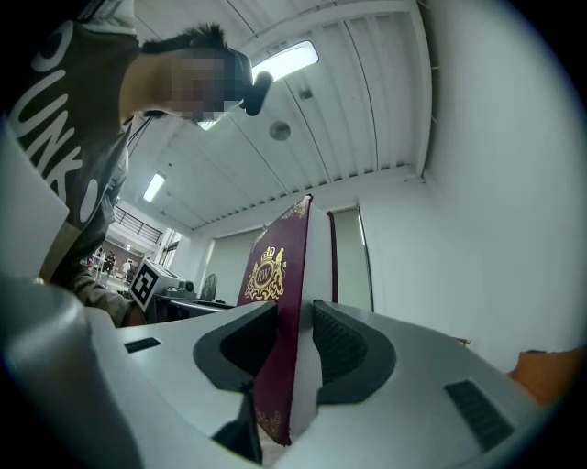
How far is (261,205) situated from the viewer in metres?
2.68

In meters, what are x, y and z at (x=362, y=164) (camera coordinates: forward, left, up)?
(1.708, -0.957, 0.957)

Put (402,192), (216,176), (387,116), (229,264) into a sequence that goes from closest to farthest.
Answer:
1. (387,116)
2. (402,192)
3. (216,176)
4. (229,264)

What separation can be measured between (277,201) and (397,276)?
2149 millimetres

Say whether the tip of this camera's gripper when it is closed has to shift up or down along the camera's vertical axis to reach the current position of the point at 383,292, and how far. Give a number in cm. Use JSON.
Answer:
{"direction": "down", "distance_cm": 57.2}

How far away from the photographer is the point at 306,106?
3.766ft

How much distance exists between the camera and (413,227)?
4.344 ft

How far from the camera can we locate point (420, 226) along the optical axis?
4.206 ft

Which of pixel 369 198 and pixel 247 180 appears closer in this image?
pixel 369 198

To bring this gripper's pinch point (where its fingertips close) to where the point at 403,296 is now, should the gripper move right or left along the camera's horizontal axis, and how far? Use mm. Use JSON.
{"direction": "right", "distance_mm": 1116}

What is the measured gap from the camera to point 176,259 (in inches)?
155.45

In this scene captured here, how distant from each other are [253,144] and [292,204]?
3.640 feet

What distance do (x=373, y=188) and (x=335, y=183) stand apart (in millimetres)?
584

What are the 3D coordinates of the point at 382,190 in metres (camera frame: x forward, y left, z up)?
(1.672, -1.201, 0.573)

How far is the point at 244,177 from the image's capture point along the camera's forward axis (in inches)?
81.42

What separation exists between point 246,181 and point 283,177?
64.3cm

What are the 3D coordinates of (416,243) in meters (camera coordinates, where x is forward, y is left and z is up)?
(1.245, -1.365, -0.117)

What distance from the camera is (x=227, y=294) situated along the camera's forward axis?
8.262ft

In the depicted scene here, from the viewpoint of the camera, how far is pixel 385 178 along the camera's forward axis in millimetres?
1685

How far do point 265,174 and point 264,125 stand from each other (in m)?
0.75

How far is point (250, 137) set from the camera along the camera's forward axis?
4.893 ft

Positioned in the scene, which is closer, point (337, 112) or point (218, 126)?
point (337, 112)

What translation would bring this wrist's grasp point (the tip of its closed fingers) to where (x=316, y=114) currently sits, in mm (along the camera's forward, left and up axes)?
(1110, -251, 1322)

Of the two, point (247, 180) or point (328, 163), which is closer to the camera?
point (328, 163)

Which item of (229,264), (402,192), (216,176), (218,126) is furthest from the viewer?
(229,264)

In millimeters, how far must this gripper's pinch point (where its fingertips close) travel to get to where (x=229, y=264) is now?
3072

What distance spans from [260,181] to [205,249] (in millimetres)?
2362
